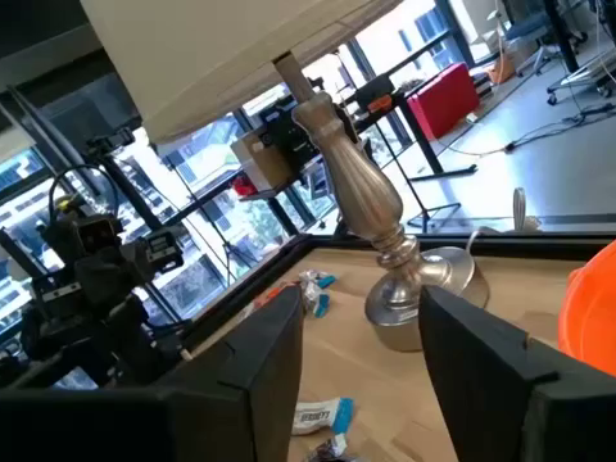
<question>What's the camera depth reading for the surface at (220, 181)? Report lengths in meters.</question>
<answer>3.84</answer>
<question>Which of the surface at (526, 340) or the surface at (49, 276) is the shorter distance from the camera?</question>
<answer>surface at (526, 340)</answer>
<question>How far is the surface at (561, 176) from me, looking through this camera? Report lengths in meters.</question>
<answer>2.42</answer>
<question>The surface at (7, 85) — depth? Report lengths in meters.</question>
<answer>3.23</answer>
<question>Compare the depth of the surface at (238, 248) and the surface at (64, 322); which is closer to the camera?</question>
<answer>surface at (64, 322)</answer>
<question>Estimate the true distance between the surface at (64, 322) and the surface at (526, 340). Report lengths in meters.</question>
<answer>0.62</answer>
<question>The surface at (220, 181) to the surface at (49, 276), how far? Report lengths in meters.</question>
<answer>3.36</answer>
